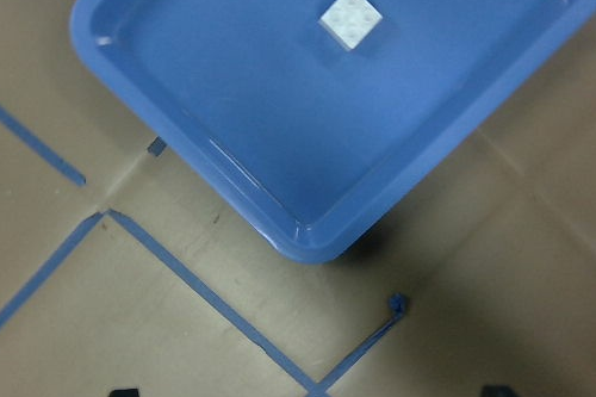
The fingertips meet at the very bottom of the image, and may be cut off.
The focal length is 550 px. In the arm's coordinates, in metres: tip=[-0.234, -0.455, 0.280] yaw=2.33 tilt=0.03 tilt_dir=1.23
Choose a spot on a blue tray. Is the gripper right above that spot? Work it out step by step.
Blue tray: at (312, 132)
Going straight down, the gripper lands at: (284, 222)
Gap right in the image ≈ 0.024 m
Gap up in the image ≈ 0.067 m
Image right, in the arm's axes = (cos(yaw), sin(yaw)) = (cos(2.33), sin(2.33)) = (-0.688, 0.725)
Image up, in the arm's axes = (-sin(yaw), cos(yaw)) = (-0.725, -0.688)
Move = gap right × image right + gap up × image up = 0.024 × (-0.688, 0.725) + 0.067 × (-0.725, -0.688) = (-0.065, -0.029) m
Goal = tip + move = (-0.234, -0.455) + (-0.065, -0.029) = (-0.299, -0.484) m
Distance to move = √((-0.065)² + (-0.029)²) = 0.071 m
Lined up (within 0.02 m)? 0.071 ≥ 0.02, so no
